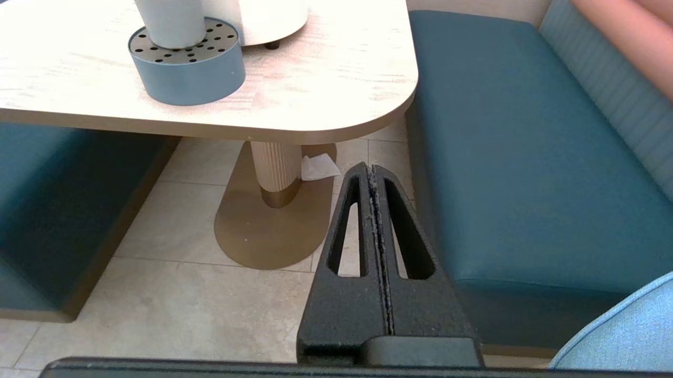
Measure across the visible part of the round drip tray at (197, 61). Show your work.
Actual size ≈ 11.0 cm
Opposite edges: (138, 71), (241, 54)
Size in pixels = √((241 - 138)² + (71 - 54)²) = 104 px
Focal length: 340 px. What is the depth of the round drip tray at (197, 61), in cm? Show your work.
Distance = focal length × actual size / size in pixels = 340 × 11.0 / 104 = 36.0 cm
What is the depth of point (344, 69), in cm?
42.4
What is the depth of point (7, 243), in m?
0.665
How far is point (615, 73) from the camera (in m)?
0.947
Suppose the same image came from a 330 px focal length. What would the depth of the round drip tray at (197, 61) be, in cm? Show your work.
Distance = focal length × actual size / size in pixels = 330 × 11.0 / 104 = 34.9 cm
